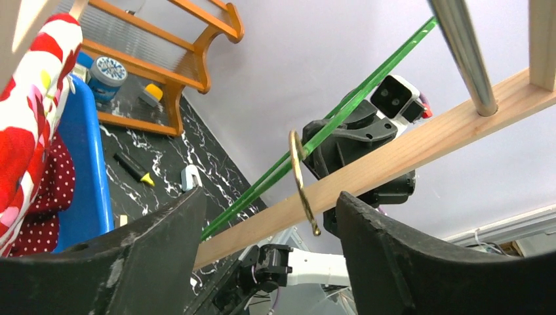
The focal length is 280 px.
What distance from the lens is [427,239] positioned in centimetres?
8.2

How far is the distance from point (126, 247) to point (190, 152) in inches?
27.70

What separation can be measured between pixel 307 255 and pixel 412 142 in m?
0.442

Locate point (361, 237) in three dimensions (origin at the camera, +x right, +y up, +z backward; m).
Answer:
(0.033, -0.029, -0.106)

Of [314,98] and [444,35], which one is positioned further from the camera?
[314,98]

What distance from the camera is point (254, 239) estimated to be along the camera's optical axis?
0.285 m

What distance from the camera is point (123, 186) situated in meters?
0.569

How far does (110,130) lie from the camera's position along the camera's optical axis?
0.605 meters

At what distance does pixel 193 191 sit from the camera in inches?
5.38

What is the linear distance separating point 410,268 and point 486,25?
0.683m

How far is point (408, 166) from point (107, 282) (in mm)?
197

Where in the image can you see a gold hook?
(297, 170)

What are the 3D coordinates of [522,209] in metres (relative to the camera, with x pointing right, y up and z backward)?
(0.576, -0.114, -0.643)

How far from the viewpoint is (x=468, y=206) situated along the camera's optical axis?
0.687 meters

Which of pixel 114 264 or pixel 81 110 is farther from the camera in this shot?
pixel 81 110

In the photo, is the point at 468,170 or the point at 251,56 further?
the point at 251,56

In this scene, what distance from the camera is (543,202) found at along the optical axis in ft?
2.045

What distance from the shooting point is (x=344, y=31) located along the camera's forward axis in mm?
655
